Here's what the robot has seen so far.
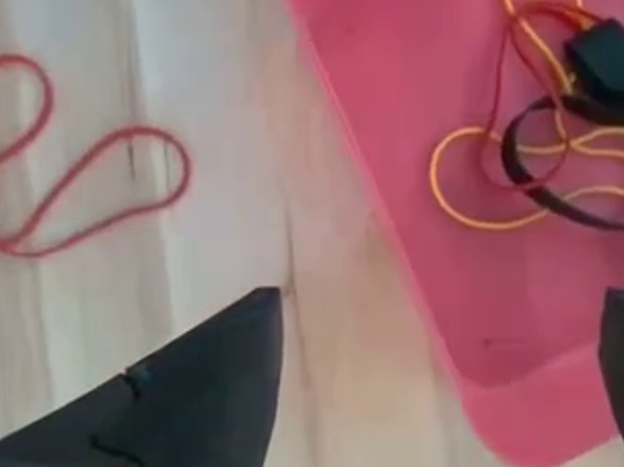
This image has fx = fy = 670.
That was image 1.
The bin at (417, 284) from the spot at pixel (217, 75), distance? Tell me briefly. Roughly 0.114 m in a straight line.
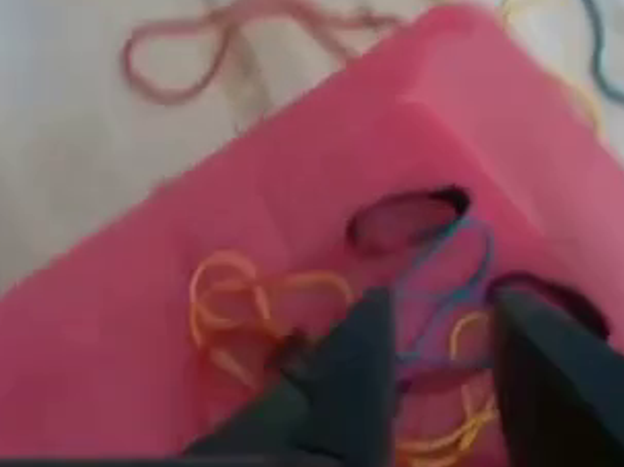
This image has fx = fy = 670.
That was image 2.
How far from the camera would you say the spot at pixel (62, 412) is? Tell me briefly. About 0.267 m.
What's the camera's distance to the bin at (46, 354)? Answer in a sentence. I'd estimate 0.273 m.
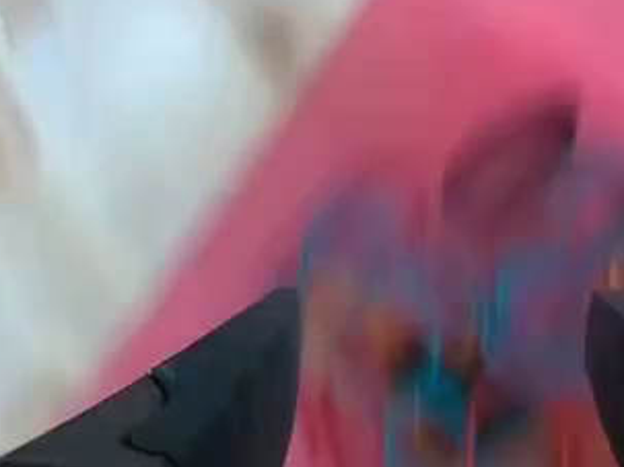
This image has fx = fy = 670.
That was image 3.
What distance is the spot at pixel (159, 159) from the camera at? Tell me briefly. Close to 0.291 m.
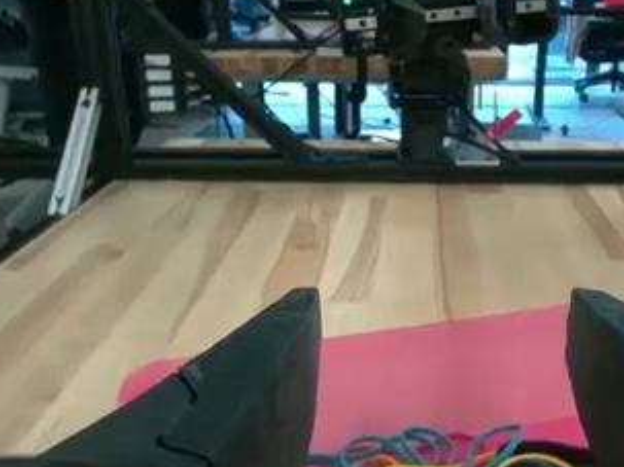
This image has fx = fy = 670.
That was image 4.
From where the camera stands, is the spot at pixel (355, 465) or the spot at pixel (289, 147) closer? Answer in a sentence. The spot at pixel (355, 465) is nearer.
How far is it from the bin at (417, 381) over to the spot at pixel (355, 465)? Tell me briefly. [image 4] Around 0.053 m, point to point.
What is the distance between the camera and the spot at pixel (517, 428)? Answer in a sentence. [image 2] It's 0.088 m away.
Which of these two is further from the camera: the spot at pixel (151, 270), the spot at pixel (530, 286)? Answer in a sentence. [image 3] It would be the spot at pixel (151, 270).
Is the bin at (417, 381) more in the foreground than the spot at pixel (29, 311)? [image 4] Yes
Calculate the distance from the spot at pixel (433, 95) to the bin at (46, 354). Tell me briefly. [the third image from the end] About 0.207 m, straight-line.
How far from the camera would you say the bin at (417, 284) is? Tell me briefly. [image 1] 0.261 m or so.
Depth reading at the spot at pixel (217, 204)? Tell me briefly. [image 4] Depth: 0.738 m.
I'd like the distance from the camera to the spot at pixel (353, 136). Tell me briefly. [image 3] Estimated at 0.254 m.
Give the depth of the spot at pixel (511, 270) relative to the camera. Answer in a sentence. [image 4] The camera is 0.544 m from the spot at pixel (511, 270).
